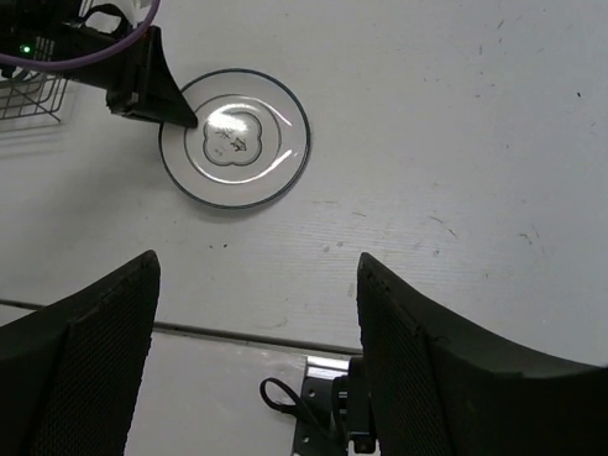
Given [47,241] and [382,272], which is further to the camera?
[47,241]

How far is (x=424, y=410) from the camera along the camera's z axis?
8.5 cm

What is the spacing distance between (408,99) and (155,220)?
1.116ft

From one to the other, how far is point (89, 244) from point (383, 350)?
0.567 metres

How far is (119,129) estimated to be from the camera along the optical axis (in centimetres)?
66.5

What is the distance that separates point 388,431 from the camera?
0.360 ft

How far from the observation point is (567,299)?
1.491 feet

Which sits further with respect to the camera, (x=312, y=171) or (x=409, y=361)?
(x=312, y=171)

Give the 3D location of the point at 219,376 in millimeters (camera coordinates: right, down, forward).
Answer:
(-87, 151, 495)

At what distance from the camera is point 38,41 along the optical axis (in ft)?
1.463

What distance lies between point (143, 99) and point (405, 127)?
29.7cm

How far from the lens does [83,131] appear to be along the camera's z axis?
681 mm

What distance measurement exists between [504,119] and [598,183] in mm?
114

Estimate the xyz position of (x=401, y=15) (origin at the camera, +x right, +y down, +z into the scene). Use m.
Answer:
(0.126, -0.278, 0.627)

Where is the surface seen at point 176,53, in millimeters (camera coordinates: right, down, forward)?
(-190, -258, 697)

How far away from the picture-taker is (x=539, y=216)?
48.9cm

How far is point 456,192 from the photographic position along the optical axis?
1.700 feet

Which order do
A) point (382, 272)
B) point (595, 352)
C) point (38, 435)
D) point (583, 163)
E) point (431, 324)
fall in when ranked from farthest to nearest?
point (583, 163), point (595, 352), point (382, 272), point (431, 324), point (38, 435)

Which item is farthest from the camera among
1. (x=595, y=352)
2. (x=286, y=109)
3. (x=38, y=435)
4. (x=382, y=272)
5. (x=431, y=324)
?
(x=286, y=109)

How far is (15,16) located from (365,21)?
416 millimetres

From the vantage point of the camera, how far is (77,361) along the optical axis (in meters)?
0.085

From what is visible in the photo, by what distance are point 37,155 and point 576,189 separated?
69.3cm

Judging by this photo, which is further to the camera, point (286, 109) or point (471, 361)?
point (286, 109)
